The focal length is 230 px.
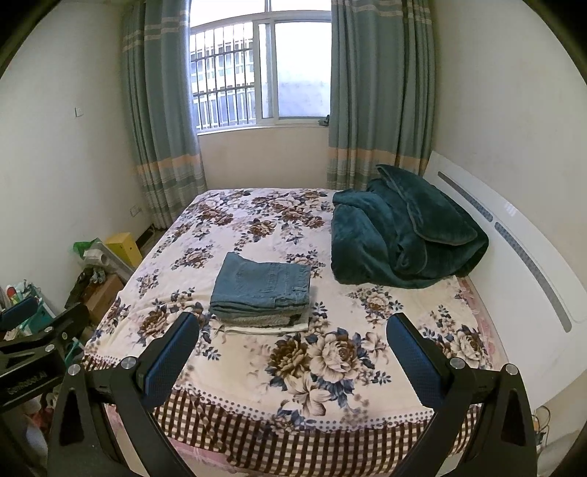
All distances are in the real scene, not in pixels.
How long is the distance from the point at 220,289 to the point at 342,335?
0.424 m

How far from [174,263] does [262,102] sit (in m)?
1.416

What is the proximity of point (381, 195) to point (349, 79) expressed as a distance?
86.6cm

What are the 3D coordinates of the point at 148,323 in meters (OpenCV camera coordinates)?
(-0.550, 0.269, 0.712)

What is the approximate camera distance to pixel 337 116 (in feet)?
4.380

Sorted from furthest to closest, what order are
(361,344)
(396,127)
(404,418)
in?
(396,127) > (361,344) > (404,418)

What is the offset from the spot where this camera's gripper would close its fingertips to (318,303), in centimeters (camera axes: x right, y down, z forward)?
(10.7, 14.8, 68.5)

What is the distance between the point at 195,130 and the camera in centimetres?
152.9

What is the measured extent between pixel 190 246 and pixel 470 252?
139.0 cm

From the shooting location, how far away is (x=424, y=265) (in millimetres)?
792

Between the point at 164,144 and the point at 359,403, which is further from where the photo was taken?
the point at 164,144

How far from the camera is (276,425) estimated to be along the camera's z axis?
0.466 m

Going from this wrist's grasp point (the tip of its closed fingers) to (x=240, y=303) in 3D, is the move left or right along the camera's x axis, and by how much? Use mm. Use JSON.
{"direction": "left", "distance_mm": 140}

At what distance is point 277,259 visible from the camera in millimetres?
1010

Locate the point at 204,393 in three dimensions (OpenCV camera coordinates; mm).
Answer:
(-246, 403, 524)

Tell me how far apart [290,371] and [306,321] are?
0.186m

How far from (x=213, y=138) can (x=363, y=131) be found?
1.196 m

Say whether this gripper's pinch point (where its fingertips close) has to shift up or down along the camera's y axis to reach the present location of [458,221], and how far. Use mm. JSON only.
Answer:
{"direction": "up", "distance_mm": 179}

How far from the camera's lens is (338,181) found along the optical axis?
165.0cm

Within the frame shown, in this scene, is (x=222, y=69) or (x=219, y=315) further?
(x=222, y=69)

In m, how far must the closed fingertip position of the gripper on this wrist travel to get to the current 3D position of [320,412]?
0.549

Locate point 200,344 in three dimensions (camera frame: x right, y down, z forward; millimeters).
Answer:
(-297, 299, 657)

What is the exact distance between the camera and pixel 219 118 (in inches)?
64.81

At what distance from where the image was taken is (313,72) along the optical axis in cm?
131.4

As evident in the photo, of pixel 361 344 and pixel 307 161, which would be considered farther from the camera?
pixel 307 161

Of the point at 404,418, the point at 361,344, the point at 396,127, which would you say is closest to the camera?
the point at 404,418

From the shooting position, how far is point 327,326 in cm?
73.5
